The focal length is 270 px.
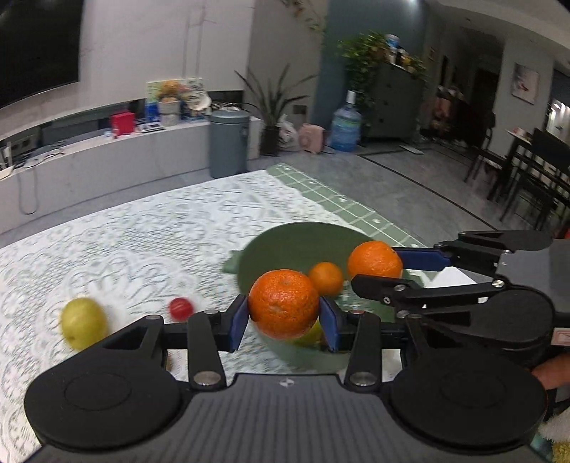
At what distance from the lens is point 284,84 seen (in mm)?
1940

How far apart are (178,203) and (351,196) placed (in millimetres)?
1276

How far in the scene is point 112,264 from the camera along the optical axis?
0.342 metres

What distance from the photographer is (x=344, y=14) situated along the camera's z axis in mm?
1807

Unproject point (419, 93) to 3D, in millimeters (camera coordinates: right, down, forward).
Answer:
(1715, -1876, 2777)

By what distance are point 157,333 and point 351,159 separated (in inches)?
91.59

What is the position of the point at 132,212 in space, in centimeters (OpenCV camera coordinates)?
(-30.4, -5.1, 46.1)

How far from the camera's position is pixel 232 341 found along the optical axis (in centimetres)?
10.1

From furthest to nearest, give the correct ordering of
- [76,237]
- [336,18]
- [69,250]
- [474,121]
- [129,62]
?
[474,121], [336,18], [129,62], [76,237], [69,250]

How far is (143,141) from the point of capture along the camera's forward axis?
127.6cm

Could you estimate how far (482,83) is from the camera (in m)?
3.380

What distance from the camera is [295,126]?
7.458ft

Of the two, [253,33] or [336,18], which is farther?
[336,18]

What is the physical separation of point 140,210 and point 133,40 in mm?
1420

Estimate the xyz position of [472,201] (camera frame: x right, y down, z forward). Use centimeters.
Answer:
(164.3, -32.4, 192.2)

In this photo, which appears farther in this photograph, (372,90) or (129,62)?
(372,90)

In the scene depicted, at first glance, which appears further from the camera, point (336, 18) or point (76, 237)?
point (336, 18)

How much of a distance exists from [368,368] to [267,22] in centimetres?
222.0

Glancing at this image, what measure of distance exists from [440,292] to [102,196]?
5.392ft

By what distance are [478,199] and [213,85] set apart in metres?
2.429

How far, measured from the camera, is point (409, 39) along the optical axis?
8.177 ft

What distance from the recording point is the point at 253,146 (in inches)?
70.98

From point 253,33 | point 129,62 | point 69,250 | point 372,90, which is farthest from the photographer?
point 372,90
